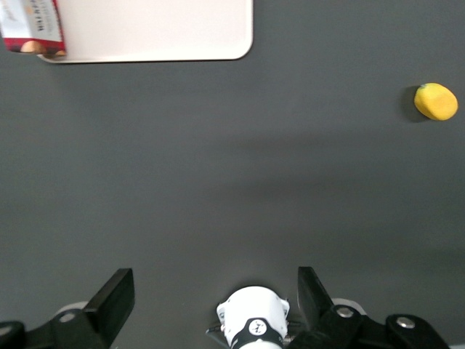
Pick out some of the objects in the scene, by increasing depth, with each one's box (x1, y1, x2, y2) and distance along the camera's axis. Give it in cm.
red and white box: [0, 0, 66, 56], 41.7 cm
white tray: [41, 0, 253, 63], 48.4 cm
yellow lemon: [414, 83, 458, 121], 51.6 cm

